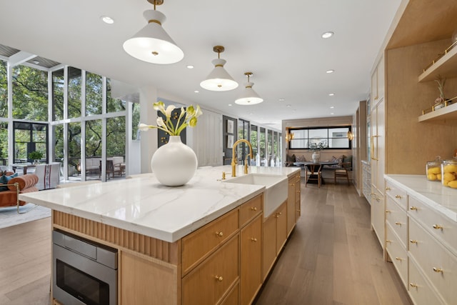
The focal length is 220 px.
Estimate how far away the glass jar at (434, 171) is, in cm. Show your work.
Endpoints: (434, 160), (434, 181)
True size ~ 17.8 cm
Apparent size = 181 - 160 = 21 px
Depth = focal length * true size / apparent size = 220 * 17.8 / 21 = 186.5 cm
